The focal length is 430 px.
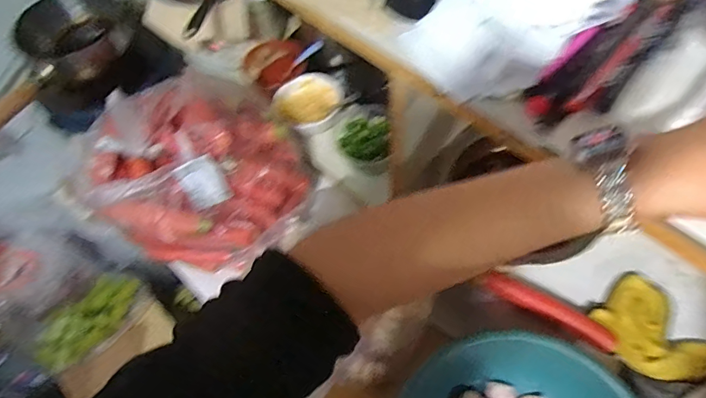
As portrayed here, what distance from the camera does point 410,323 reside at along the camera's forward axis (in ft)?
1.771

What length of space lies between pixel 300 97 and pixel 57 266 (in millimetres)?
728

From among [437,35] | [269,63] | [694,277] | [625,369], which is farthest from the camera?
[269,63]

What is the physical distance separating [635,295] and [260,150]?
0.554 m

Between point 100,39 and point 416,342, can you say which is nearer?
point 416,342

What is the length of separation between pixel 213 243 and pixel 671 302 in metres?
0.623

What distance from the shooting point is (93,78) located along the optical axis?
0.745 m

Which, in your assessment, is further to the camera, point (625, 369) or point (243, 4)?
point (243, 4)

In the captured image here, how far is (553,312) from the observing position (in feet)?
1.858

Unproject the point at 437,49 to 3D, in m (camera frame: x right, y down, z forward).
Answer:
(0.074, -0.130, 0.386)

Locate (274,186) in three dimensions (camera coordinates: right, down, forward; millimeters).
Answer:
(-114, -17, 636)

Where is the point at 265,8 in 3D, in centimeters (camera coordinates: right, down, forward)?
(-15.1, -32.6, 76.6)

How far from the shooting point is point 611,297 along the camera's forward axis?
57.9 cm

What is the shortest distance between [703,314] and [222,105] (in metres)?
0.720

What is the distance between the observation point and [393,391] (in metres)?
0.531

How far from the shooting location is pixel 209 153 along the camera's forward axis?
2.022ft

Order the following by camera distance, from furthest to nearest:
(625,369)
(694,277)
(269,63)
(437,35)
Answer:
(269,63)
(694,277)
(625,369)
(437,35)

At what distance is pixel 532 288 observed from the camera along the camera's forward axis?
592 mm

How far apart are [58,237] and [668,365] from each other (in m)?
1.235

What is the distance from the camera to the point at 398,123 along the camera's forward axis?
46.2cm

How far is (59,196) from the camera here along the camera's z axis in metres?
1.050

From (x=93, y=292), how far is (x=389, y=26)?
992 mm

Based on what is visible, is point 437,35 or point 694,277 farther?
point 694,277
